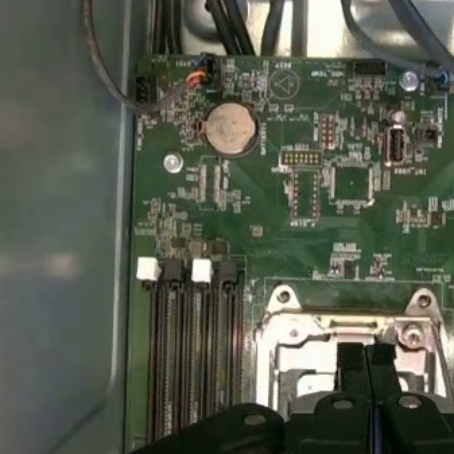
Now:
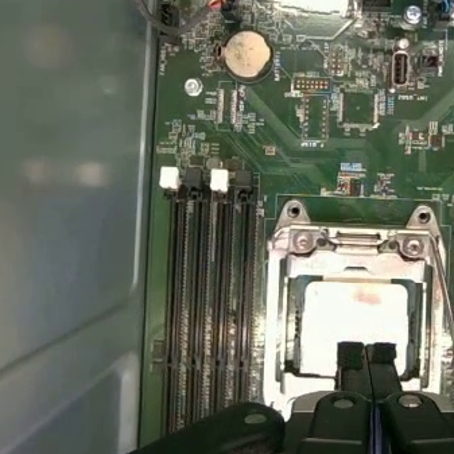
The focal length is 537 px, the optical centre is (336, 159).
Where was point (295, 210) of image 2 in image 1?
[285, 295]
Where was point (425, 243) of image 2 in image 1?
[425, 330]
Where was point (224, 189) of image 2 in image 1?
[207, 280]
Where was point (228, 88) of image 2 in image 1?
[211, 163]
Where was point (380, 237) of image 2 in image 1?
[377, 325]
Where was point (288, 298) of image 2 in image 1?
[279, 393]
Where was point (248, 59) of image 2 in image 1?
[231, 134]
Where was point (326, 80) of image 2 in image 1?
[316, 153]
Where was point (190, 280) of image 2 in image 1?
[173, 373]
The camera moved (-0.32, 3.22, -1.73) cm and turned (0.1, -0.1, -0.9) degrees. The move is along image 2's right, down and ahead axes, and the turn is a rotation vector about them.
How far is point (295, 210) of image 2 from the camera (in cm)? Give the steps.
Match in image 1: (285, 295)
Lens distortion: small
Without the rotation = (285, 295) rotated by (-0.1, 0.1, 0.9) degrees = (284, 295)
Shift in y = 295 − 210 = 85 px
Pixels from centre = 295 − 159 = 136 px
Depth = (focal length × move down − pixels from centre × move ahead) ÷ shift = (537 × 3.22 − 136 × (-1.73)) ÷ 85 = (1729.14 − (-235.28)) ÷ 85 = 1964.42 ÷ 85 = 23.1 cm
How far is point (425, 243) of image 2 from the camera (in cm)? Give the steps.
Match in image 1: (425, 330)
Lens distortion: small
Without the rotation = (425, 330) rotated by (-0.1, 0.1, 0.9) degrees = (423, 332)
Shift in y = 332 − 243 = 89 px
Pixels from centre = 332 − 159 = 173 px
Depth = (focal length × move down − pixels from centre × move ahead) ÷ shift = (537 × 3.22 − 173 × (-1.73)) ÷ 89 = (1729.14 − (-299.29)) ÷ 89 = 2028.43 ÷ 89 = 22.8 cm
